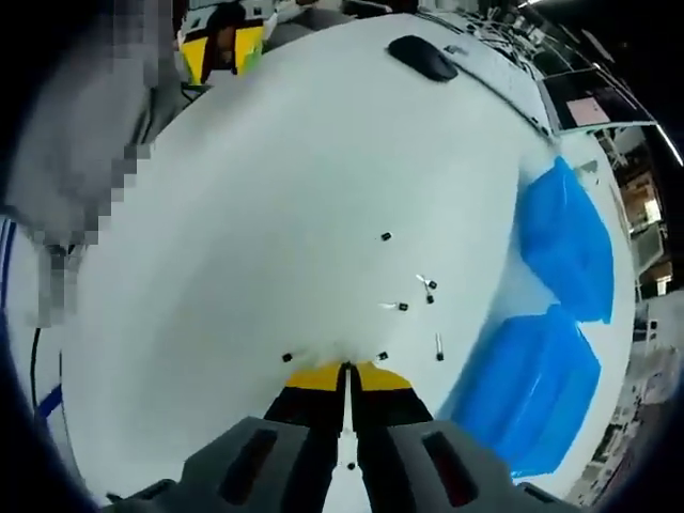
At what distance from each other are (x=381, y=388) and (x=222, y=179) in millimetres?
162

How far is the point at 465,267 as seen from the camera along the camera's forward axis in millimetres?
149

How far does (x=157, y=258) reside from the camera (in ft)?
0.39

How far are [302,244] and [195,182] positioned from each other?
0.330 ft

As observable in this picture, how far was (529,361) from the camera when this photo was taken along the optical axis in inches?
3.68

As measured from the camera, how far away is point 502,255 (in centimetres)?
15.8

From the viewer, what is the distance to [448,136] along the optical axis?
0.582 ft

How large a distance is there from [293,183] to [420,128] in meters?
0.13

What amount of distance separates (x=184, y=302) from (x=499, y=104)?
437mm

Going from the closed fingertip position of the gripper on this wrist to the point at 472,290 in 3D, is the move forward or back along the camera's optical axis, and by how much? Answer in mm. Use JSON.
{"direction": "forward", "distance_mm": 19}

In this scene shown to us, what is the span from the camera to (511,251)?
0.527 ft

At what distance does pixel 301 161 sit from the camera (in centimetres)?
14.8

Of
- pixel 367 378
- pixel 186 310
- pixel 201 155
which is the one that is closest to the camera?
pixel 367 378

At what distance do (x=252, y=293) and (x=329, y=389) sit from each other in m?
0.08

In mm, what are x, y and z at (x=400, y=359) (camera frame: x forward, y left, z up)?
(129, -32, -64)

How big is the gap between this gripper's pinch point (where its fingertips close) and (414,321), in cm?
3.5

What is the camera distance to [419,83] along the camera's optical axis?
0.19 m

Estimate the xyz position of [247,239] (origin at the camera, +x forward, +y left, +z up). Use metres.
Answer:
(0.131, 0.064, 0.011)

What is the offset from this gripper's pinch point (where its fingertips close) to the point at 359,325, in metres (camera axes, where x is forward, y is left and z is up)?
(0.002, 0.005, 0.015)

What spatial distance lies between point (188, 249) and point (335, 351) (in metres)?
0.12

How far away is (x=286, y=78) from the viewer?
0.17 metres

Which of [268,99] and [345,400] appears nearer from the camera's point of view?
[345,400]

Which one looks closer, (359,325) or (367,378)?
(367,378)

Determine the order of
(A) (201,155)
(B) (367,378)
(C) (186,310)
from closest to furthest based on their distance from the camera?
(B) (367,378)
(C) (186,310)
(A) (201,155)

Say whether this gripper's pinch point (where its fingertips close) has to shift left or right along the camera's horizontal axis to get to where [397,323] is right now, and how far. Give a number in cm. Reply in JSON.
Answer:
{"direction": "right", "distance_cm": 1.9}

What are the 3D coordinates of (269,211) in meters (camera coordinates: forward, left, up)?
(0.138, 0.051, 0.030)

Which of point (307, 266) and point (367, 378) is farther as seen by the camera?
point (307, 266)
